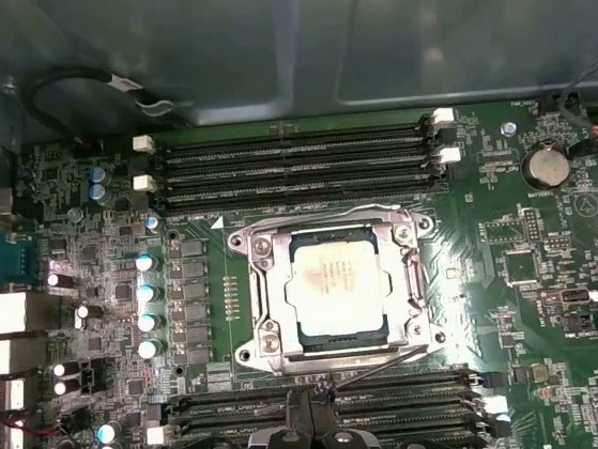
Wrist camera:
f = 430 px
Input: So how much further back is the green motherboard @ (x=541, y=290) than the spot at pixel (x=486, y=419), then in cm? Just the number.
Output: 2.8
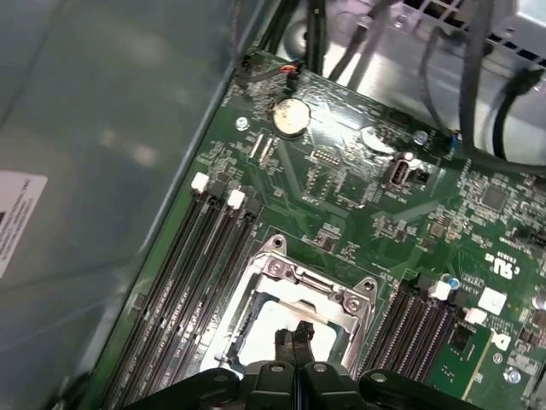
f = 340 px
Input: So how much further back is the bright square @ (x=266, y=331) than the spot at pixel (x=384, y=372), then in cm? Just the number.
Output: 7.9
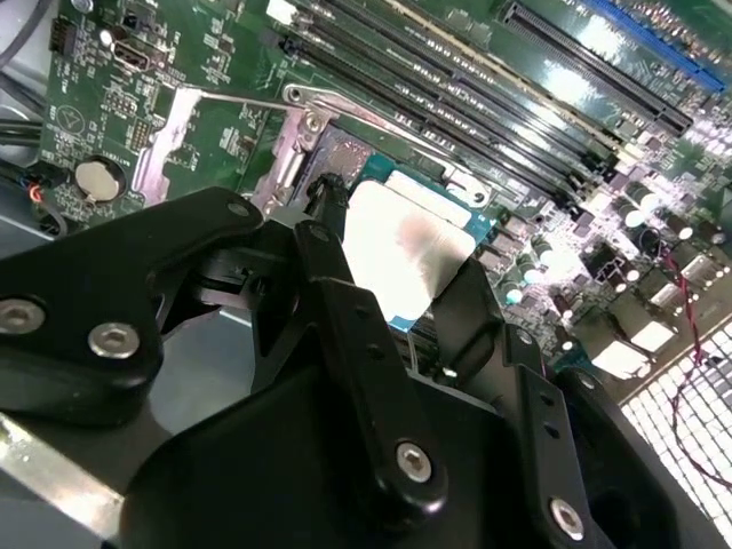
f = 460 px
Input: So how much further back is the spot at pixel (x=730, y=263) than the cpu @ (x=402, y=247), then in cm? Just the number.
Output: 6.3
